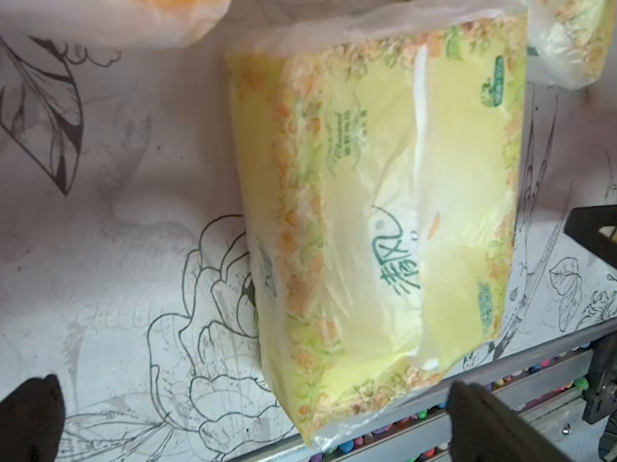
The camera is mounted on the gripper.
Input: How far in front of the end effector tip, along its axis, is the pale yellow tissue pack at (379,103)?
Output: 4.6 centimeters or so.
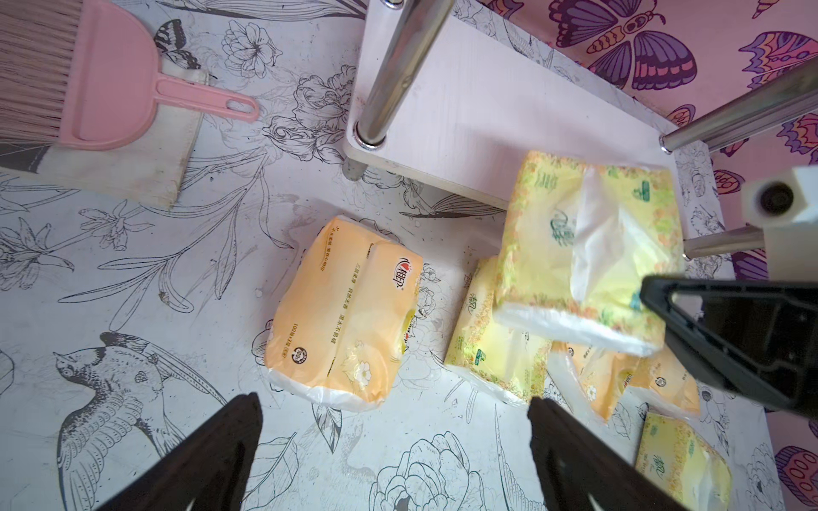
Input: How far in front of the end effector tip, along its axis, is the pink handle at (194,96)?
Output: 22.6 centimeters or so.
